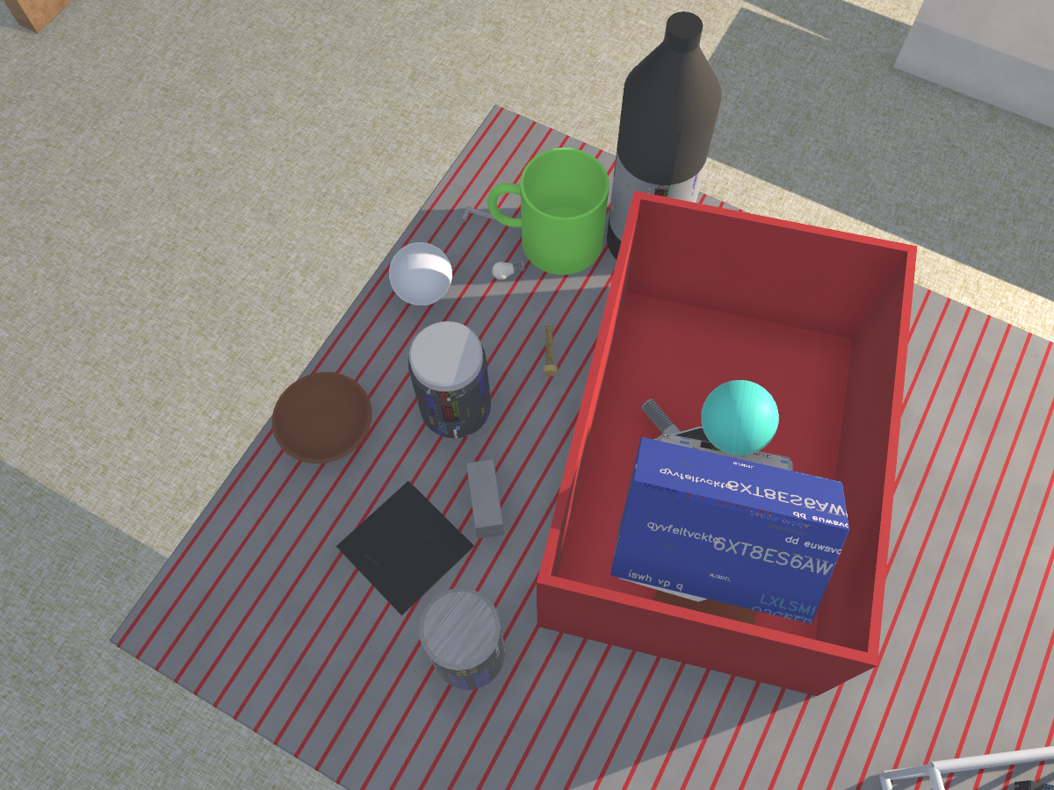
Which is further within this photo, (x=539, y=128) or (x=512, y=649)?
(x=539, y=128)

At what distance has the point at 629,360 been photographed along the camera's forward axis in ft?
3.297

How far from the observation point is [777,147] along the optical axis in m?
1.929

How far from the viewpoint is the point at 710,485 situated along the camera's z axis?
74.7 cm

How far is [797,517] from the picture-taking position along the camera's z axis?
72.8 centimetres

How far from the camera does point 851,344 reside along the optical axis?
101.0 cm

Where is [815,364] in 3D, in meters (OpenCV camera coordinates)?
(0.301, -0.032, 1.001)

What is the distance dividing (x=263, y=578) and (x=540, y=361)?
352 mm

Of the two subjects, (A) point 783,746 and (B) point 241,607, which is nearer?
(A) point 783,746

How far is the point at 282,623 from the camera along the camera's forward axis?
2.942 ft

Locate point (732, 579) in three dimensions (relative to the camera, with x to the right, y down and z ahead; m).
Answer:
(0.164, 0.148, 0.768)

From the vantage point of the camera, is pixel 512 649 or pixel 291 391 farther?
pixel 291 391

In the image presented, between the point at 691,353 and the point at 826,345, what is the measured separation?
142 mm

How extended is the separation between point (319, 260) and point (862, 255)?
1.187m

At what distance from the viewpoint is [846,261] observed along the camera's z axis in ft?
2.938

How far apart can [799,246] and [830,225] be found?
1.030 meters

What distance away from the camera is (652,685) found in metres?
0.870
